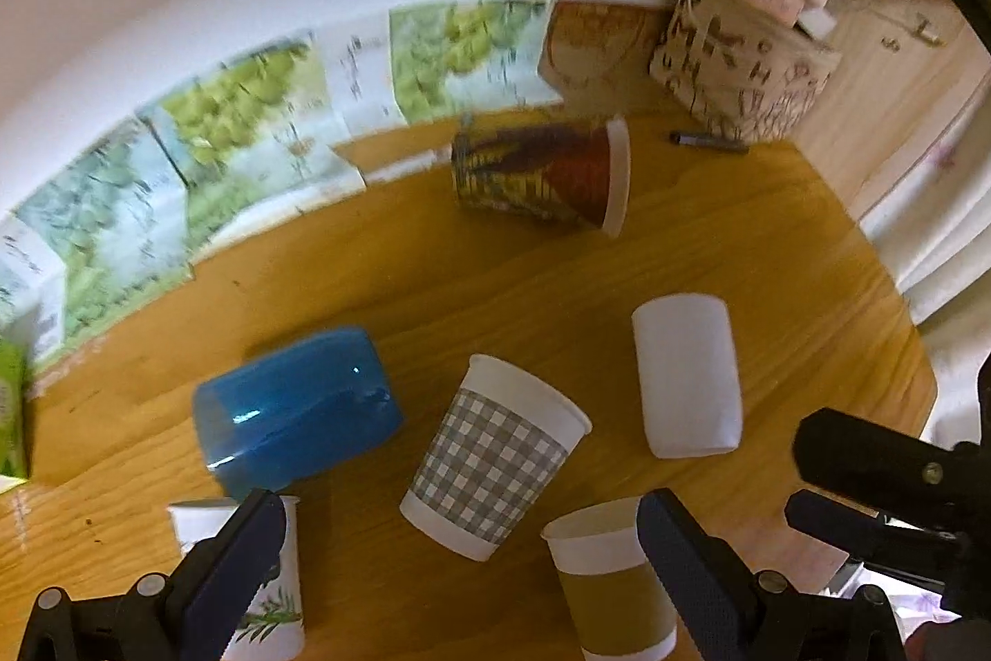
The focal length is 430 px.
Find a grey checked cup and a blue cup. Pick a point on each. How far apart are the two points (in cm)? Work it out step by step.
Grey checked cup: at (491, 454), depth ≈ 18.1 cm
Blue cup: at (298, 411), depth ≈ 19.4 cm
Difference in the image plane ≈ 9.3 cm
Depth difference = 19.4 - 18.1 = 1.3 cm
Total distance = √(difference in the image plane² + depth difference²) = √(9.3² + 1.3²) = 9.4 cm
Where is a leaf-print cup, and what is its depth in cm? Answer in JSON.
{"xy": [267, 601], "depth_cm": 16.4}
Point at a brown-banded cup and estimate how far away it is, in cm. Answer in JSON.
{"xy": [613, 583], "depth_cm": 16.6}
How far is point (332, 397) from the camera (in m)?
0.199
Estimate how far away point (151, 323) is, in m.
0.260
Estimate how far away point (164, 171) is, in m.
0.273
